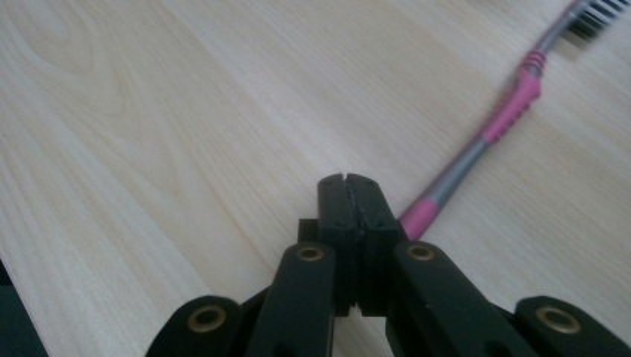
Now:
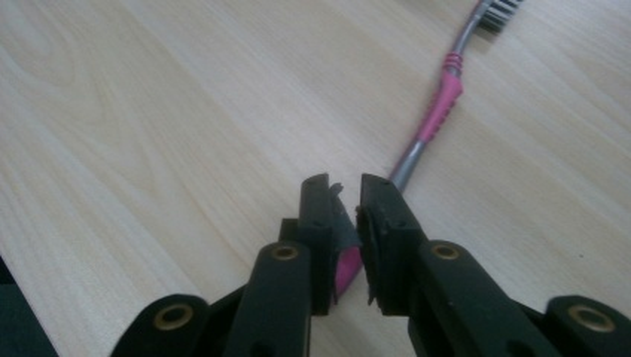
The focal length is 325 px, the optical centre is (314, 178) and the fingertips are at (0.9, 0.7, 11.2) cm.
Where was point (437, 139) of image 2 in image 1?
[502, 143]
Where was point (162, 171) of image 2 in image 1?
[188, 172]
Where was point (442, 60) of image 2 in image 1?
[520, 59]
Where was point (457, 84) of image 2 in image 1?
[535, 85]
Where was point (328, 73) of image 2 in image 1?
[378, 68]
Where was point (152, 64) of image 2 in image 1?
[179, 52]
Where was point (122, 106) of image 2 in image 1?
[145, 97]
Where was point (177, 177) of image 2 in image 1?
[205, 179]
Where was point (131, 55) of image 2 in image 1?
[156, 42]
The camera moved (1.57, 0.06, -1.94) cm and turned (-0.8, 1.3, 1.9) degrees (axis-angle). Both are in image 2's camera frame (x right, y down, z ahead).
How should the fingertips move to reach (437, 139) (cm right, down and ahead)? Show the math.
Match in image 1: (502, 143)
Lens distortion: small
With the camera's turn undone = (502, 143) rotated by (0.8, -1.3, -1.9) degrees = (491, 133)
Disparity in x = 491 - 437 = 54 px
Pixels from centre = 491 - 314 = 177 px
Depth = (focal length * move right - pixels from centre * move ahead) / disparity = (325 * 1.57 - 177 * (-1.94)) / 54 = (510.25 - (-343.38)) / 54 = 853.63 / 54 = 15.8 cm
Right of the camera = (x - centre x) * depth / focal length = (437 - 314) * 15.8 / 325 = 6.0 cm
Down from the camera = (y - centre y) * depth / focal length = (139 - 178) * 15.8 / 325 = -1.9 cm
Offset = (right, down, depth) - fingertips = (6.0, -1.9, 15.8) - (0.9, 0.7, 11.2) = (5.1, -2.6, 4.6) cm
Would closing now pinch that exact spot? no
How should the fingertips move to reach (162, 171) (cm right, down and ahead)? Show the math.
Match in image 1: (188, 172)
Lens distortion: small
With the camera's turn undone = (188, 172) rotated by (0.8, -1.3, -1.9) degrees = (179, 172)
Disparity in x = 179 - 162 = 17 px
Pixels from centre = 179 - 314 = -135 px
Depth = (focal length * move right - pixels from centre * move ahead) / disparity = (325 * 1.57 - (-135) * (-1.94)) / 17 = (510.25 - 261.9) / 17 = 248.35 / 17 = 14.6 cm
Right of the camera = (x - centre x) * depth / focal length = (162 - 314) * 14.6 / 325 = -6.8 cm
Down from the camera = (y - centre y) * depth / focal length = (171 - 178) * 14.6 / 325 = -0.3 cm
Offset = (right, down, depth) - fingertips = (-6.8, -0.3, 14.6) - (0.9, 0.7, 11.2) = (-7.7, -1.0, 3.4) cm
Would closing now pinch that exact spot? no
